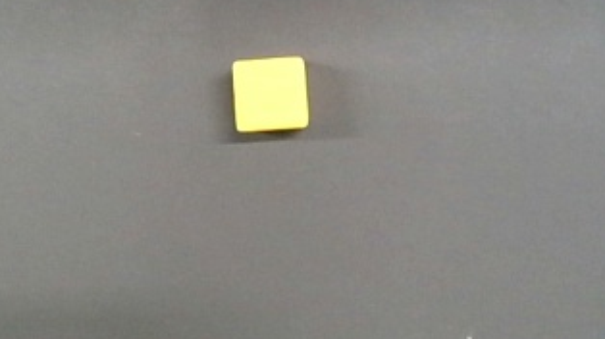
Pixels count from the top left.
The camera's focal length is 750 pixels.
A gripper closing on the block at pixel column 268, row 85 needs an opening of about 5 cm.
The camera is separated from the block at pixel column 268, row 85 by 52 cm.
